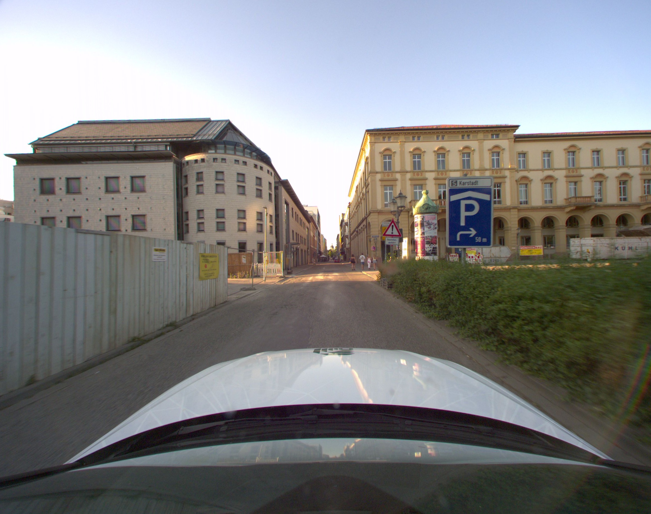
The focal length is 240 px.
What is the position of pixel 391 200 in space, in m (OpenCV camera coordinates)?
(2.98, -2.63, 11.76)

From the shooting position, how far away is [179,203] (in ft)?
79.4

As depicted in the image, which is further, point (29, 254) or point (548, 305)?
point (29, 254)

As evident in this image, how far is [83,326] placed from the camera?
372 centimetres

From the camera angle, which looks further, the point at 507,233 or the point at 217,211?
the point at 507,233

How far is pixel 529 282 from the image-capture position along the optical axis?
9.36ft

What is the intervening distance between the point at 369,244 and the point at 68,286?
3326 cm

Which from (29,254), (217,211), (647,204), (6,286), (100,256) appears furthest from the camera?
(647,204)

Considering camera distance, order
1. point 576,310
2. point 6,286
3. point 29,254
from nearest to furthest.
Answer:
point 576,310 < point 6,286 < point 29,254

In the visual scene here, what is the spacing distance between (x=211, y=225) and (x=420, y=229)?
18543 millimetres

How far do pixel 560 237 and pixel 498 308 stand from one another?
40487 mm

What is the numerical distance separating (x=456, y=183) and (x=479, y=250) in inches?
980

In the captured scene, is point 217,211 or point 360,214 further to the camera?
point 360,214

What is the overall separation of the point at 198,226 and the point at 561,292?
85.7 feet

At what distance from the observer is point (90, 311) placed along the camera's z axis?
3818mm

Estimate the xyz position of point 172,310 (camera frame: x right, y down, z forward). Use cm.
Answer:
(-377, 130, 581)

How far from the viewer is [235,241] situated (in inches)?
935

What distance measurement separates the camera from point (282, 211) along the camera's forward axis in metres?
31.6

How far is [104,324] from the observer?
4.08m

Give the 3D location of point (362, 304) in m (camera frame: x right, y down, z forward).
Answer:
(1.00, 1.50, 7.50)

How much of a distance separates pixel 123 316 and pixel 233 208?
20847 millimetres

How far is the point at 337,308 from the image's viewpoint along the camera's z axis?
7.14m

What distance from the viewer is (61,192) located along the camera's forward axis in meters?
22.8
